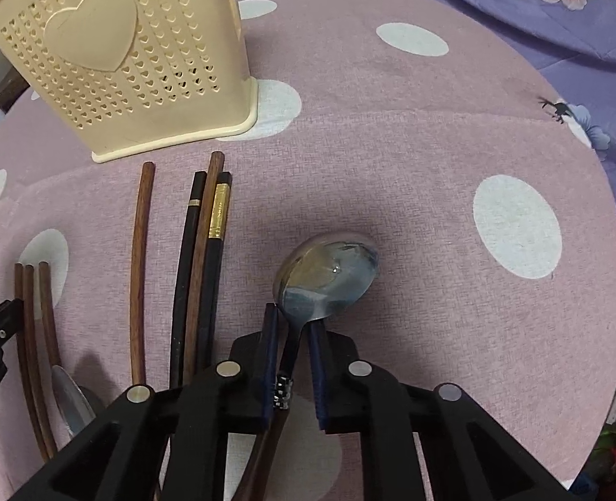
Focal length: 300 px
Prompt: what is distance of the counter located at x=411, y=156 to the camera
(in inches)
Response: Roughly 6.4 inches.

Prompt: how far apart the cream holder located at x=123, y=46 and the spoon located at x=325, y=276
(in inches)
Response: Roughly 5.7 inches.

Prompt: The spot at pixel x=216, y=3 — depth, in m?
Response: Roughly 0.093 metres.

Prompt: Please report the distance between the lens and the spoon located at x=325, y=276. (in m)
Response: Roughly 0.111 metres.

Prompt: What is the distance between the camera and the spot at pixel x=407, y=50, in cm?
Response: Roughly 20.6 centimetres.

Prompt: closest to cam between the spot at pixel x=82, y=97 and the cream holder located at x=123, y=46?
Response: The cream holder located at x=123, y=46.

